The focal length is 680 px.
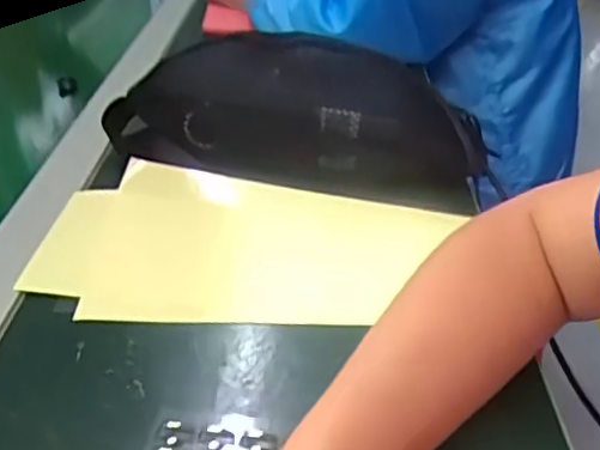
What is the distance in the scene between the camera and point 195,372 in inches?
14.45

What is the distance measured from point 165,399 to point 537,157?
0.677m

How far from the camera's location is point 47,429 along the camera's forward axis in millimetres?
338

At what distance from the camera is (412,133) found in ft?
1.805

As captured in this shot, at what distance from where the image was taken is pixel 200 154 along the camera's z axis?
56.7 centimetres

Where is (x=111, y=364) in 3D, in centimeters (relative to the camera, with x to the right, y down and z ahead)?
(-10.1, 7.5, 37.4)

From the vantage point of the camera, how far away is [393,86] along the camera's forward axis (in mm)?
561

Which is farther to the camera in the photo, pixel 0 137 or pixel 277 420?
pixel 0 137

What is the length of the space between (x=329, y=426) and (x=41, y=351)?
182 mm

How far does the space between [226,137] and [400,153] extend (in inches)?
5.65

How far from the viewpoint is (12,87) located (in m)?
1.239

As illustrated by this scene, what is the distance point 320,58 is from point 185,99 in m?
0.116

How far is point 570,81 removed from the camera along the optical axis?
0.869m

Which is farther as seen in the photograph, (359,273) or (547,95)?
(547,95)

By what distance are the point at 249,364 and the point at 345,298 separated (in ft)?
0.732

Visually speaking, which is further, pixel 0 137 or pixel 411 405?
pixel 0 137

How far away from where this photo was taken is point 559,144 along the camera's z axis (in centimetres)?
90.9

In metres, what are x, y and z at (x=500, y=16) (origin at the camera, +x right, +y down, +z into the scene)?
(0.249, -0.260, 0.841)

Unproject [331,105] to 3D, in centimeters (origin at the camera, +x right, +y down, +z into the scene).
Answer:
(2.5, -9.4, 53.9)

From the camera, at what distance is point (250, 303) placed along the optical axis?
59.6 centimetres

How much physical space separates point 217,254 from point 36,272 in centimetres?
14.5

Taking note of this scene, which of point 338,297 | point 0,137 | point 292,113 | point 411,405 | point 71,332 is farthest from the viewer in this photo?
point 0,137

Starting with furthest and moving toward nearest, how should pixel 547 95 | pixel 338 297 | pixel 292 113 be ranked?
pixel 547 95, pixel 338 297, pixel 292 113
